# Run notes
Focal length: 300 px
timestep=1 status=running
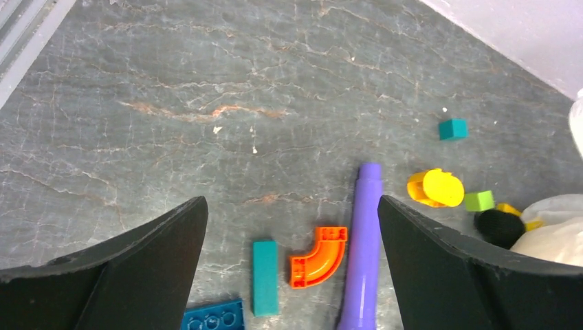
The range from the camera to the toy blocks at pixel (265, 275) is 310 millimeters.
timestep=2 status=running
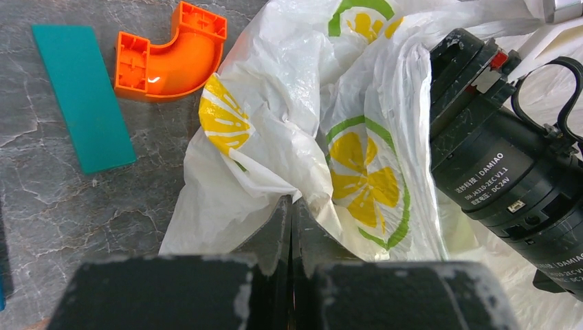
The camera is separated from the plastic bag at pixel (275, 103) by 157 millimeters.
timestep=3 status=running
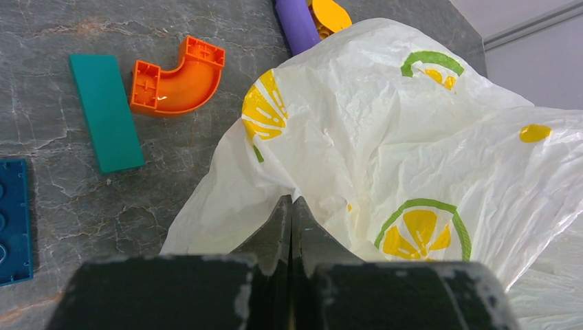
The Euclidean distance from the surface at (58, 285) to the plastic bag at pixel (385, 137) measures 208 millimeters.
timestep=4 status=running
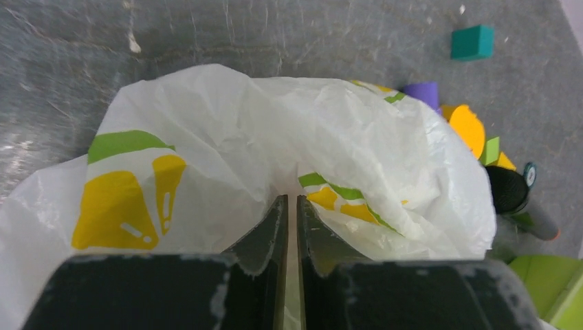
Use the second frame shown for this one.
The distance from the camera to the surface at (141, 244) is 172 millimeters.
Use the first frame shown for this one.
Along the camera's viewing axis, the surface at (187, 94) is 325 millimeters out.
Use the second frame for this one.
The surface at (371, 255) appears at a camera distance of 151 millimeters.
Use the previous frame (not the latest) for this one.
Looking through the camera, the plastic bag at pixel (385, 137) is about 178 millimeters away.
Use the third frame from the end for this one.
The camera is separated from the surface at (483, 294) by 31 millimeters.
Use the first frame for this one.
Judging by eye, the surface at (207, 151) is 323 millimeters from the camera.
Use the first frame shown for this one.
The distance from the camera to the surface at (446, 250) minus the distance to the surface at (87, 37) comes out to -219 millimeters.
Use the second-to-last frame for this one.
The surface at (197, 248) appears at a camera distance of 162 millimeters.
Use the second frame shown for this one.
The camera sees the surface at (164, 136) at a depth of 186 millimeters.
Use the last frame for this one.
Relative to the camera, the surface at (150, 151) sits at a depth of 121 millimeters.
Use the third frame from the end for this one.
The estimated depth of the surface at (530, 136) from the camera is 145 millimeters.
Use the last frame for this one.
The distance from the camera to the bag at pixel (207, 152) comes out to 134 millimeters.
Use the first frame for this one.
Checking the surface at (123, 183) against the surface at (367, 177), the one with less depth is the surface at (123, 183).
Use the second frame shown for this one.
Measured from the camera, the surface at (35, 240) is 143 millimeters away.
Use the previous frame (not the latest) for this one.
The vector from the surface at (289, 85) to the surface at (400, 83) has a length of 71 millimeters.
